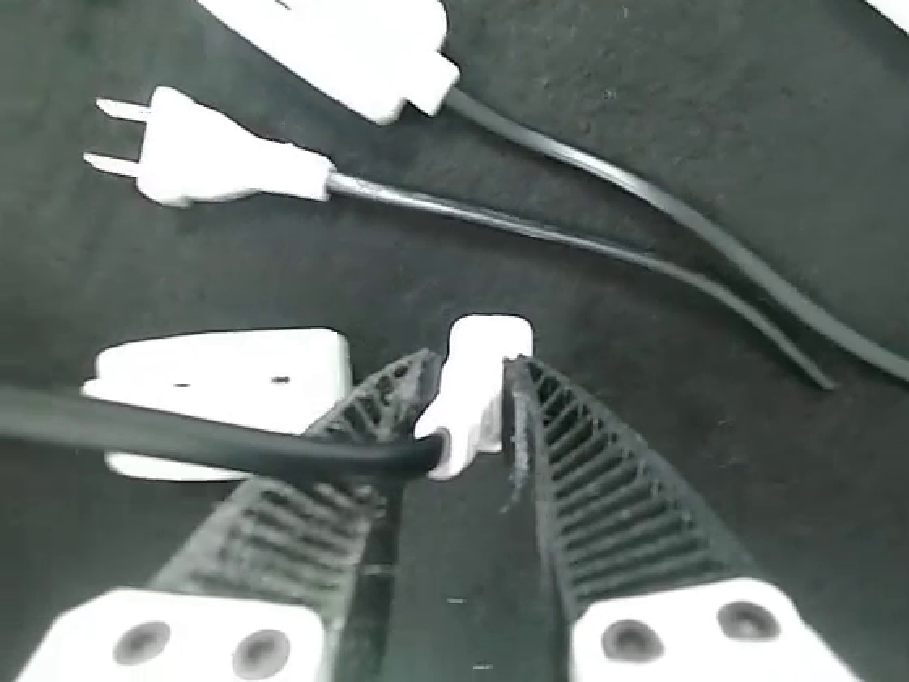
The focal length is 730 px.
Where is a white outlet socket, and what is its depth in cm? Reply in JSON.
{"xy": [316, 2], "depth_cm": 14.8}
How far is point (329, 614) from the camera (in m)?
0.078
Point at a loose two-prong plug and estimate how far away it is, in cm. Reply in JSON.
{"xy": [203, 164], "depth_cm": 15.9}
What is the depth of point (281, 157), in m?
0.159
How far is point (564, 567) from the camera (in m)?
0.086
